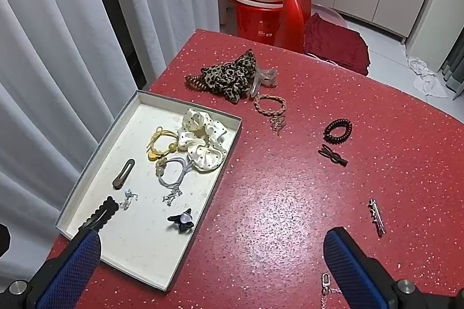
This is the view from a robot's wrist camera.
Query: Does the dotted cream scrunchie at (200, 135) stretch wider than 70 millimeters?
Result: yes
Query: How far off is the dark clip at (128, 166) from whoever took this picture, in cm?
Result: 42.8 centimeters
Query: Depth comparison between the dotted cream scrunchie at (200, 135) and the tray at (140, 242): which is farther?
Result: the dotted cream scrunchie
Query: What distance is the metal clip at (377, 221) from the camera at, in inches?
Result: 13.8 inches
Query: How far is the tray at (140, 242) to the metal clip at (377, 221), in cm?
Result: 36.7 centimeters
